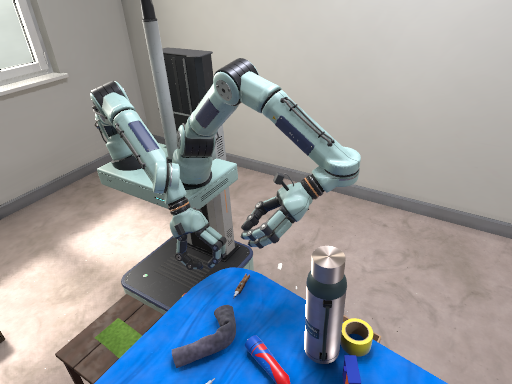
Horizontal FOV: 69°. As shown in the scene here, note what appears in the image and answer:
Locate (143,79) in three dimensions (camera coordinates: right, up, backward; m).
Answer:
(-1.056, 1.056, -3.477)

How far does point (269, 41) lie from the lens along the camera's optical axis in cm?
259.9

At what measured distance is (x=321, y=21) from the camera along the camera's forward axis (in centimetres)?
234.1

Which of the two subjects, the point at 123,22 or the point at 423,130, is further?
the point at 123,22

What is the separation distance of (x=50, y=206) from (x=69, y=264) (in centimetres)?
80.7

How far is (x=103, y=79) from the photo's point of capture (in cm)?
321.4

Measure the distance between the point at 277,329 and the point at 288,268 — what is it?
1.246m

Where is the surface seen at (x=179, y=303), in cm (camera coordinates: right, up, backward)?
(-21.6, -31.5, -104.6)

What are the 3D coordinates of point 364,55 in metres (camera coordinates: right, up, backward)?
(0.673, 0.846, -2.297)

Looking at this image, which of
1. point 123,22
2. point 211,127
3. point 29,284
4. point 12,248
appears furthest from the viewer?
point 123,22

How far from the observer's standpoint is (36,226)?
8.774 feet

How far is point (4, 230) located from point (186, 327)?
2.329m

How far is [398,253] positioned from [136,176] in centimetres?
161.2

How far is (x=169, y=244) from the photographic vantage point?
2024mm

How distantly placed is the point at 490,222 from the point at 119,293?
7.545 ft

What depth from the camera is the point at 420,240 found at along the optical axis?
235.1 centimetres

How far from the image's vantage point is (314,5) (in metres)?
2.319

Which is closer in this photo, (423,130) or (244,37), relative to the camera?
(423,130)

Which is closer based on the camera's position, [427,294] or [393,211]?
[427,294]

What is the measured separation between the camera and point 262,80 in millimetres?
922

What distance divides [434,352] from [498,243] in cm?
100.4

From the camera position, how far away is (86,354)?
126.2cm

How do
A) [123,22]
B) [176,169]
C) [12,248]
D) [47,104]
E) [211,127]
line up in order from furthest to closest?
[123,22] > [47,104] > [12,248] > [211,127] > [176,169]
